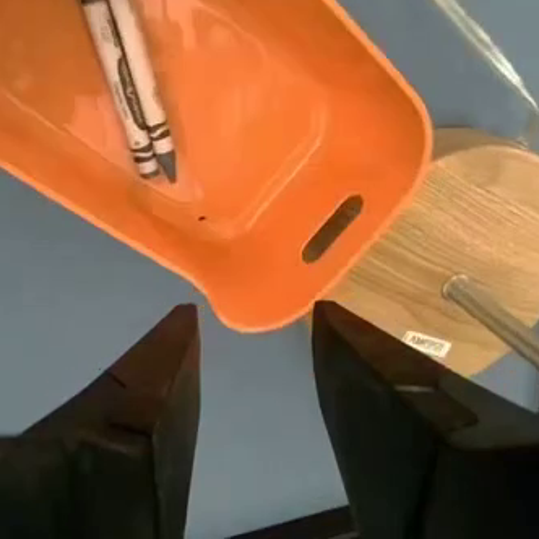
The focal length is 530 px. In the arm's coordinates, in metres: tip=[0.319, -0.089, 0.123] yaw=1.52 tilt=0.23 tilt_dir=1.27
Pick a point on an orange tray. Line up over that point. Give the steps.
Orange tray: pixel (171, 133)
Where the gripper would land: (165, 174)
Error right in the image ≈ 0.004 m
Error up in the image ≈ 0.015 m
Image right, in the arm's axes = (cos(yaw), sin(yaw)) = (cos(1.52), sin(1.52)) = (0.051, 0.999)
Image up, in the arm's axes = (-sin(yaw), cos(yaw)) = (-0.999, 0.051)
Move = error right × image right + error up × image up = 0.004 × (0.051, 0.999) + 0.015 × (-0.999, 0.051) = (-0.015, 0.005) m
Target = tip + move = (0.319, -0.089) + (-0.015, 0.005) = (0.304, -0.084) m
Length of the move = √((-0.015)² + 0.005²) = 0.016 m
Already lined up (within 0.02 m)? 0.016 < 0.02, so yes
